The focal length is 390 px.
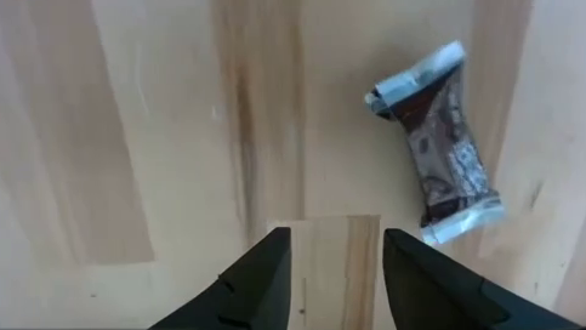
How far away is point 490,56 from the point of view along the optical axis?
0.13m

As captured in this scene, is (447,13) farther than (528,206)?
No

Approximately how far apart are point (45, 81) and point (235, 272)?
0.09m

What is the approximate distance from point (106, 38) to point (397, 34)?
0.286 ft

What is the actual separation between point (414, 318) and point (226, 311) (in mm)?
41

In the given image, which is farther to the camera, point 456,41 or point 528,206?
point 528,206

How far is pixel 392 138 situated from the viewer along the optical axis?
13.7cm

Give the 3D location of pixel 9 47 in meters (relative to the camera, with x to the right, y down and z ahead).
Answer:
(-0.082, -0.034, 0.119)

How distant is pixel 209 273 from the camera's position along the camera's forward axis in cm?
15.6

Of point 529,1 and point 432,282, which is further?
point 529,1

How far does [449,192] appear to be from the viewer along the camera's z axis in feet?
0.43

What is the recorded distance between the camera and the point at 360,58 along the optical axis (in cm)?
12.6

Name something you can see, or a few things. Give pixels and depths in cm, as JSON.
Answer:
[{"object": "dark brown candy", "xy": [439, 146], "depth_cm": 12.3}]

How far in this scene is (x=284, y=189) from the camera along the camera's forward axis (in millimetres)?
143

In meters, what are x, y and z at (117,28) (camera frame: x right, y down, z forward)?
(-0.051, -0.039, 0.118)

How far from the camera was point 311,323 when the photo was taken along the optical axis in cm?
17.1

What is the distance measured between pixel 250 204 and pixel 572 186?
126 millimetres

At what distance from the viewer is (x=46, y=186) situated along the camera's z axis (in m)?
0.14
